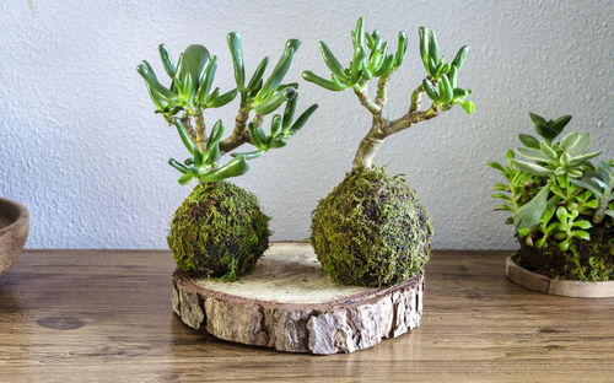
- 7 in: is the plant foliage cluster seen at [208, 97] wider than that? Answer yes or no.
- No.
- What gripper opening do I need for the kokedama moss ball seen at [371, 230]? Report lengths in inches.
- ~4.1 in.
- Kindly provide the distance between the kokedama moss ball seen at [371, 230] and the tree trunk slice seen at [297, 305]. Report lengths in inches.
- ~3.6 in.
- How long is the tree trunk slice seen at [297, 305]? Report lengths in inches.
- ~8.2 in.
